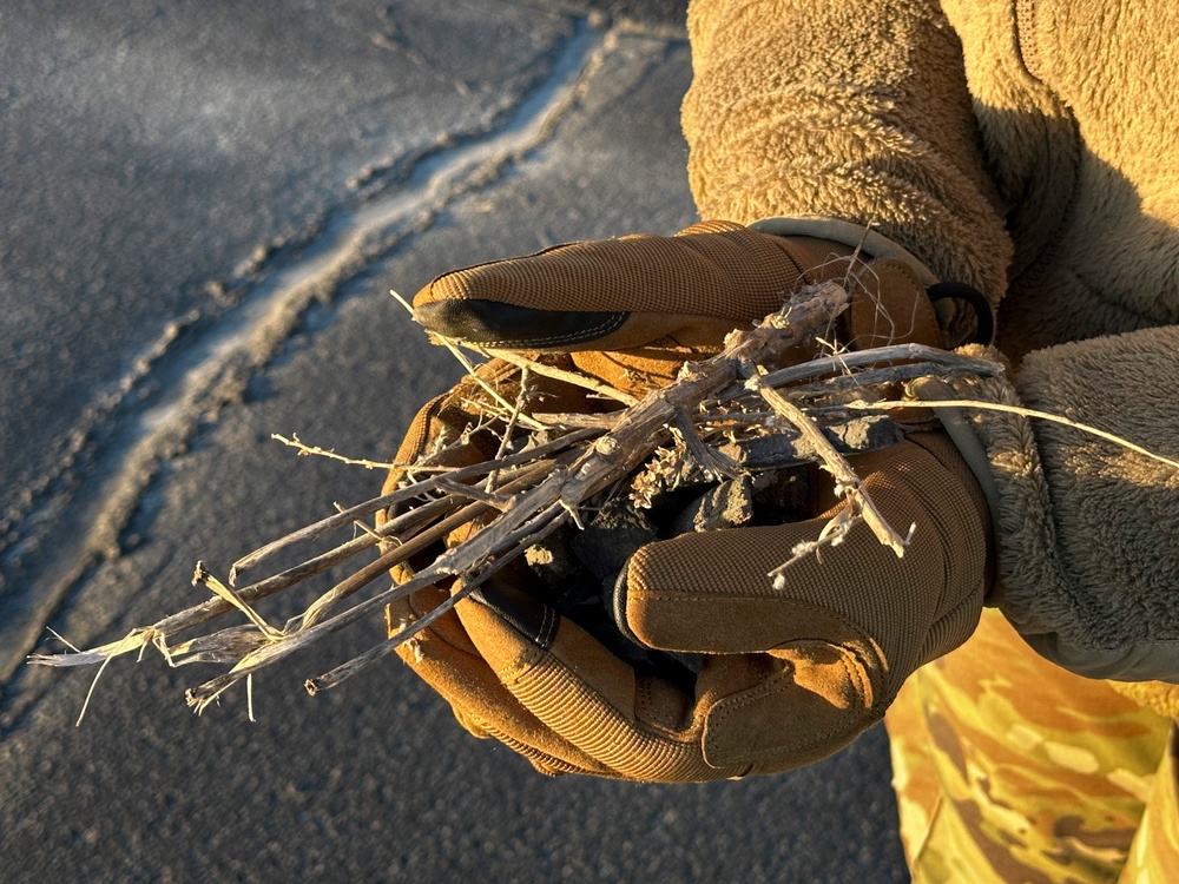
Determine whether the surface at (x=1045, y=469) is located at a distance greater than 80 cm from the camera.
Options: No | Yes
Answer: No
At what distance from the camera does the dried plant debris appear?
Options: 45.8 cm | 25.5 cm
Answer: 45.8 cm
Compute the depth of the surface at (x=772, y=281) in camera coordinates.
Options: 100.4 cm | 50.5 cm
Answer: 50.5 cm
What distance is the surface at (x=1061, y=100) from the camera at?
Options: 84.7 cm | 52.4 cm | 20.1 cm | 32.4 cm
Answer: 52.4 cm
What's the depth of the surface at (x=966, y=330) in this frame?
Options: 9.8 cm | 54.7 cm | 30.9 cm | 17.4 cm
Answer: 54.7 cm
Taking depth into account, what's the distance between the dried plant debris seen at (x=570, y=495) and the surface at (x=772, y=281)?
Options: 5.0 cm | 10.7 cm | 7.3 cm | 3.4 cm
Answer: 10.7 cm
